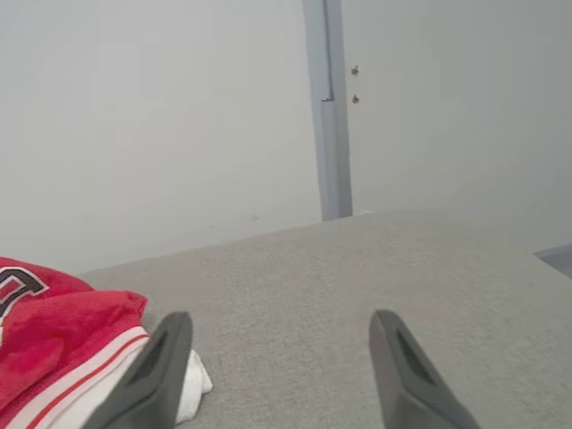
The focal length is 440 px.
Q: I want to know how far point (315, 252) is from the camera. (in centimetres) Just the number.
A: 41
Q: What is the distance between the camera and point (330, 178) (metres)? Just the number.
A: 0.69
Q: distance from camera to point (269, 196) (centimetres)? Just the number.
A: 64
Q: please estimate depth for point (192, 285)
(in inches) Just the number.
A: 15
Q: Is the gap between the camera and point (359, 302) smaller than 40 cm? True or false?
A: true
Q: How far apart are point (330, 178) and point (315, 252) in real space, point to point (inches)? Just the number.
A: 12
